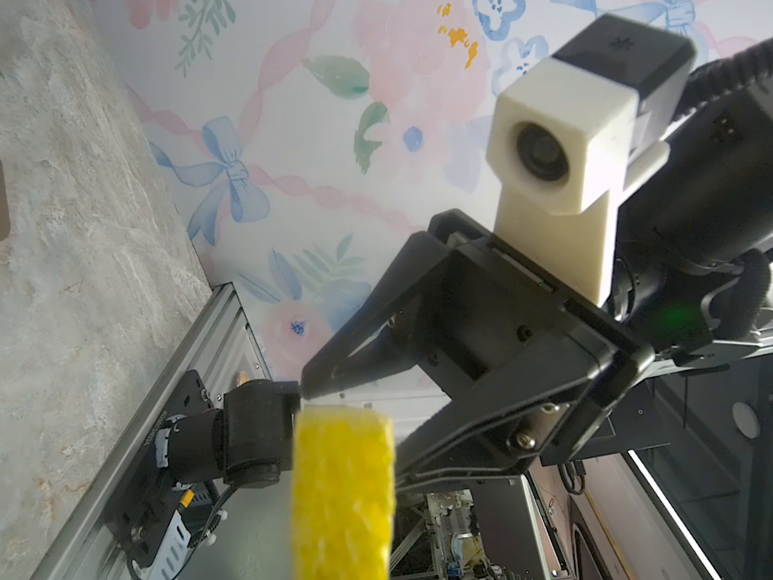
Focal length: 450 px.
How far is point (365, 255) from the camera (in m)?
0.687
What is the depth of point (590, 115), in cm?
11.9
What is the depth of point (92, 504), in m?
0.359
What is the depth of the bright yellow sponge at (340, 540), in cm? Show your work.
True size ≈ 1.5 cm
Endpoints: (293, 540), (390, 540)
Apparent size = 390 - 293 = 97 px
Depth = focal length × true size / apparent size = 450 × 1.5 / 97 = 7.0 cm
